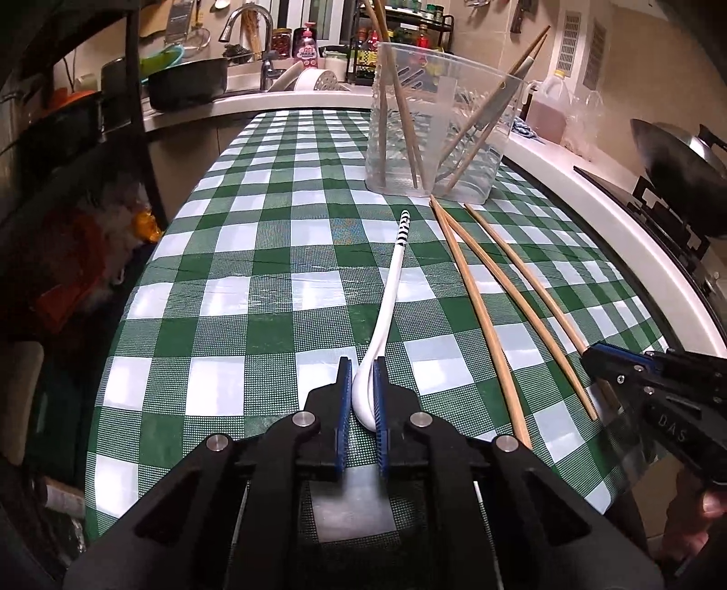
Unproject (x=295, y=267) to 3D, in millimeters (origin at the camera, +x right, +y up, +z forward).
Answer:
(-45, 18, 181)

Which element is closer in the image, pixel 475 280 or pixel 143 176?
pixel 475 280

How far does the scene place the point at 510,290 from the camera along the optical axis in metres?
0.185

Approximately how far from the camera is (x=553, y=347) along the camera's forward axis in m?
0.150

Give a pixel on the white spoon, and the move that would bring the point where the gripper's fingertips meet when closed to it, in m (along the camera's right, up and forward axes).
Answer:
(386, 318), offset (0.013, 0.022, 0.025)

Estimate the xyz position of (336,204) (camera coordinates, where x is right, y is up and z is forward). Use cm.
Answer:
(-2.5, 8.3, 24.5)

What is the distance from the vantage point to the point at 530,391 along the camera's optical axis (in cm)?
13.1

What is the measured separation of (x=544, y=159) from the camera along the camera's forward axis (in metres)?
0.338

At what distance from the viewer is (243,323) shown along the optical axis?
5.76 inches

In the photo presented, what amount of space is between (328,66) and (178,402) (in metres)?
1.227

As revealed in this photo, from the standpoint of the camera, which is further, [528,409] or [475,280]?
[475,280]

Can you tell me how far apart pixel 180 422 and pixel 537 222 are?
0.376m

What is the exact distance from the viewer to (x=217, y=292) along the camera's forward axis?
0.159 meters

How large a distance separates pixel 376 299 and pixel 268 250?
86 millimetres

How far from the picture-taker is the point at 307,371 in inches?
5.20

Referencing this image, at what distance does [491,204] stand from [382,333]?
23.8 cm

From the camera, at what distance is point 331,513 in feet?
0.283

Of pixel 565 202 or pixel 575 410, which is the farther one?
pixel 565 202
